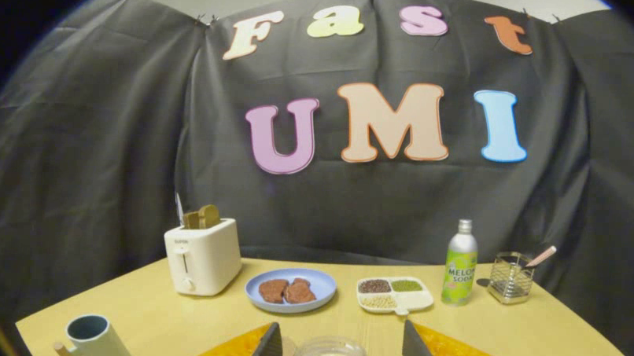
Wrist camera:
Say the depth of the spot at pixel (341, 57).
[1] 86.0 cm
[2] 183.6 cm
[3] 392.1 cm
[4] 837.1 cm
[1] 86.0 cm
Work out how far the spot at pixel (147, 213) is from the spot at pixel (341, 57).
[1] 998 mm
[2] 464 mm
[1] 998 mm
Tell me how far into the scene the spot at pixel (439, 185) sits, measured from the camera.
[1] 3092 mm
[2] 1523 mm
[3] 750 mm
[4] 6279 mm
[3] 750 mm
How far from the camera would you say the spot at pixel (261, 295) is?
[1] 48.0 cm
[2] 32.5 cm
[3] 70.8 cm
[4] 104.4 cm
[1] 48.0 cm
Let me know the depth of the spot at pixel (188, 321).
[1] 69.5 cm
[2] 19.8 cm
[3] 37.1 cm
[3] 37.1 cm
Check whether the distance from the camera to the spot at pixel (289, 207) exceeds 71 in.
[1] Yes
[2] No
[2] No
